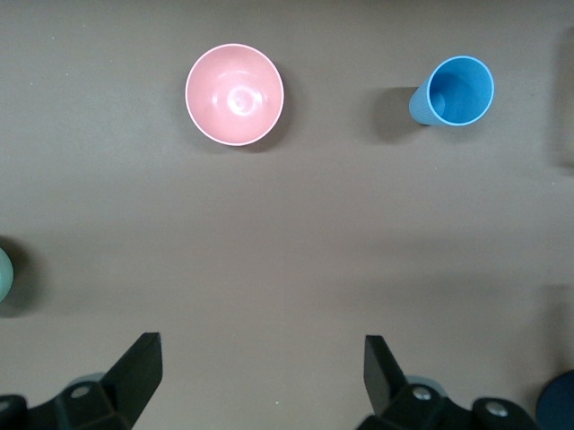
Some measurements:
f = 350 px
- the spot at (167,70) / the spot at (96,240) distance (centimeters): 29
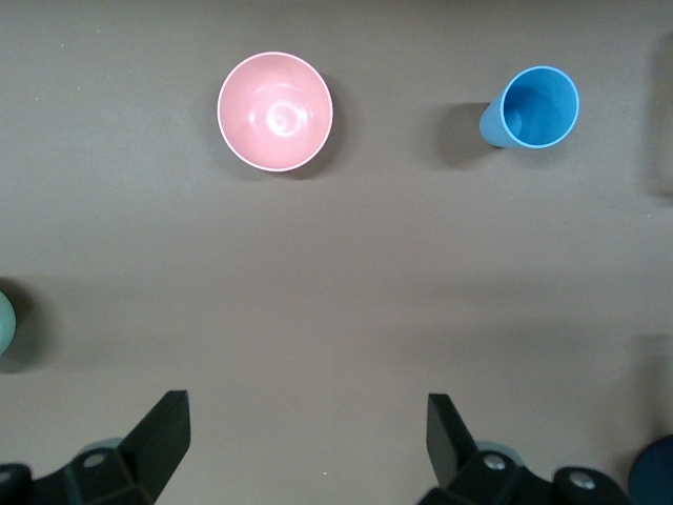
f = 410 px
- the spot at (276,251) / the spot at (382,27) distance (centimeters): 32
